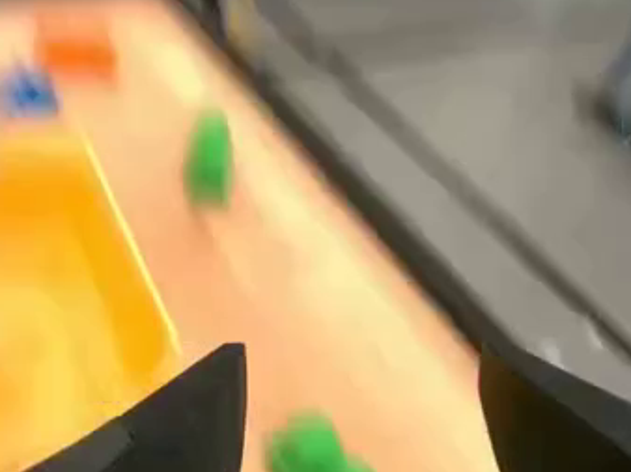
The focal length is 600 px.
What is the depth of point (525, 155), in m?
2.014
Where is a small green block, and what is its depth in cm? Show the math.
Position in the image: (210, 157)
Edges: (209, 111), (209, 202)
Size in the image = 202 - 111 = 91 px
Real size ≈ 6.6 cm
Distance from the camera = focal length · real size / size in the image = 600 · 6.6 / 91 = 43.5 cm
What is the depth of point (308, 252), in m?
0.397
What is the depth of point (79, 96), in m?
0.450
